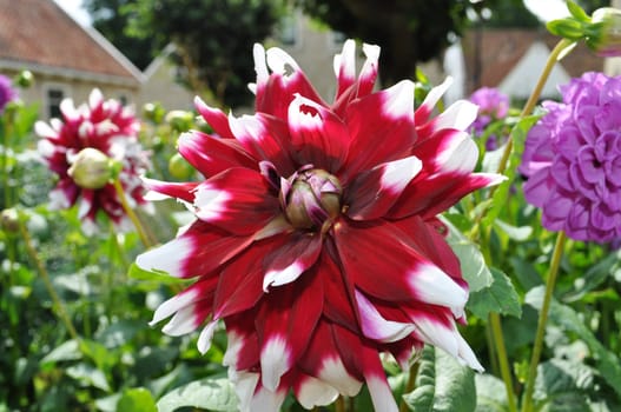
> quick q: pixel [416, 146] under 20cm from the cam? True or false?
False.
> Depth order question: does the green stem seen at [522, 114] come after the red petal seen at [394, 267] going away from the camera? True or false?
True.
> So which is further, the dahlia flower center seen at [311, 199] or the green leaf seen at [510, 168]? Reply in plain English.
That's the green leaf.
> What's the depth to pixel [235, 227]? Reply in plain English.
Roughly 54.3cm from the viewpoint.
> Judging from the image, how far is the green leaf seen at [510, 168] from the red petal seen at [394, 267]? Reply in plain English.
Approximately 20.2cm.
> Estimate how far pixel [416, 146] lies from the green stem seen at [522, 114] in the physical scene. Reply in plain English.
My estimate is 18.5cm.
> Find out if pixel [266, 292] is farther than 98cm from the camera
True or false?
False.
